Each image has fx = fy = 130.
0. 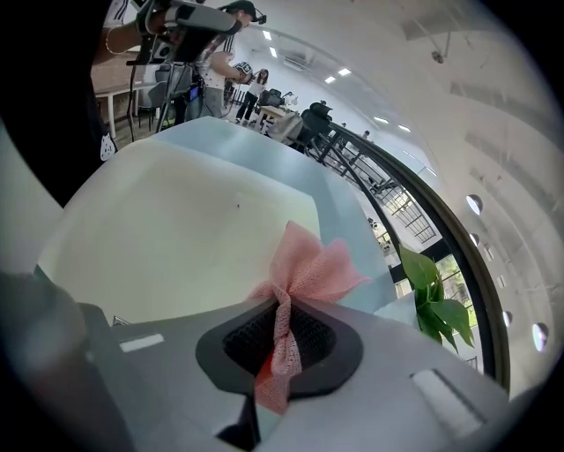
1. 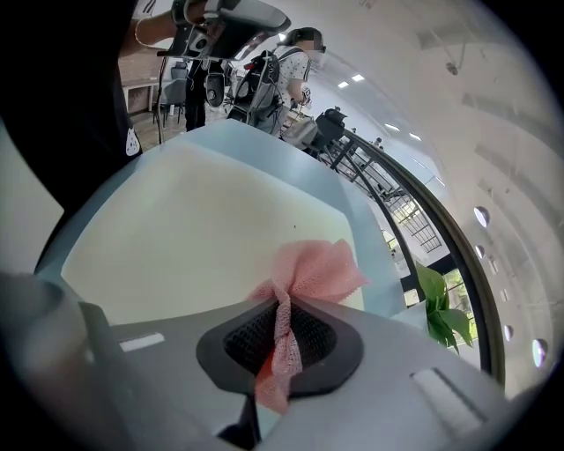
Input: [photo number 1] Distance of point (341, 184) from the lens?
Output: 0.60 m
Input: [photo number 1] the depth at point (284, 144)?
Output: 0.57 m
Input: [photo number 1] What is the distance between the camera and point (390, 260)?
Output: 0.39 m
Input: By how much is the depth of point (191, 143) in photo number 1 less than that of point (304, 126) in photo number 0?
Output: 1.16 m
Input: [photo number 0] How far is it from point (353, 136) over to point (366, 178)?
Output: 3.30 m
